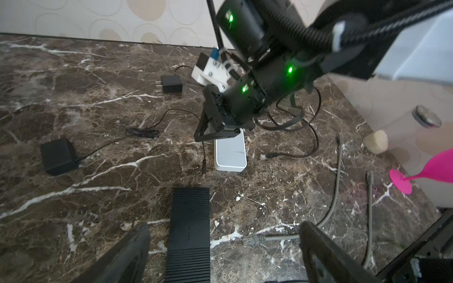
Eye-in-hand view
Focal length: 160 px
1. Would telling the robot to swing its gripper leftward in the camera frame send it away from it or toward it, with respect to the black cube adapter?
toward it
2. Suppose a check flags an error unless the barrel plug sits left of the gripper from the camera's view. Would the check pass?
yes
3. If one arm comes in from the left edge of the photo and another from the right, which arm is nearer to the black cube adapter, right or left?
left
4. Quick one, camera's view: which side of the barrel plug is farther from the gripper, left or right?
left
